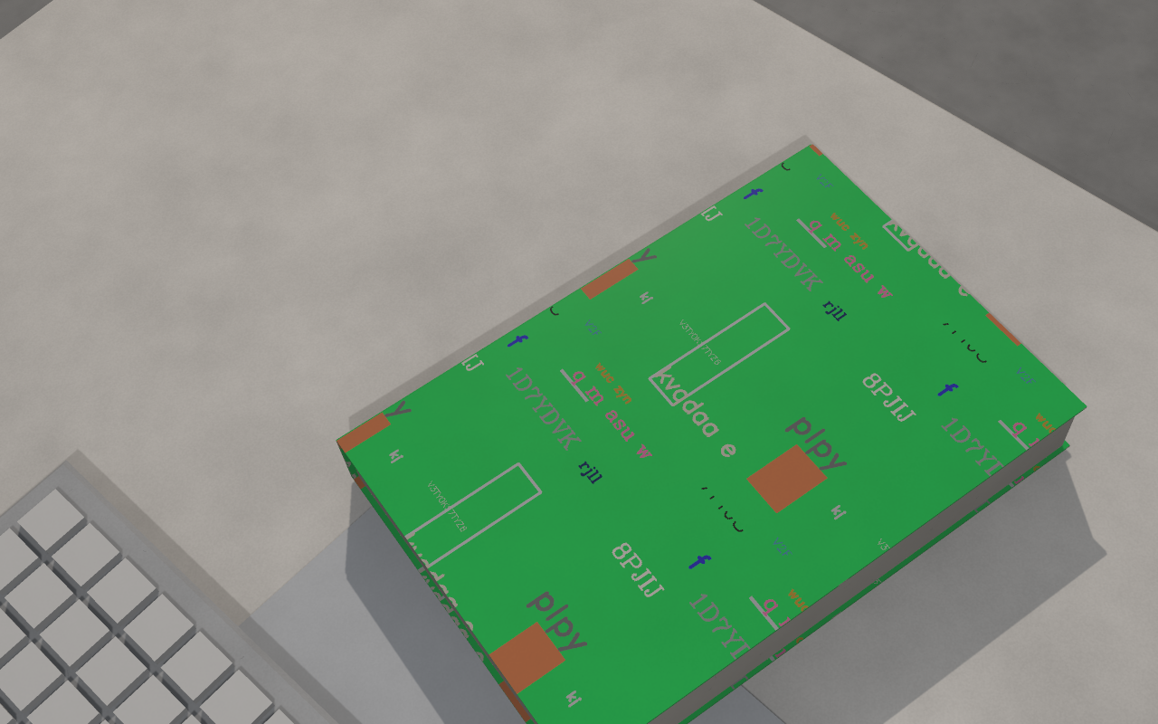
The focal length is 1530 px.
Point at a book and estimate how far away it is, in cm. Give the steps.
Pixel: (707, 452)
Endpoints: (601, 275), (840, 612)
Apparent size = sqrt((840 - 601)^2 + (612 - 275)^2) = 413 px
True size ≈ 13.9 cm
Distance = focal length * true size / apparent size = 1530 * 13.9 / 413 = 51.5 cm
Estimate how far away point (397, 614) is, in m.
0.498
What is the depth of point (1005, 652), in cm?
47.9
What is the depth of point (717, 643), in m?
0.456
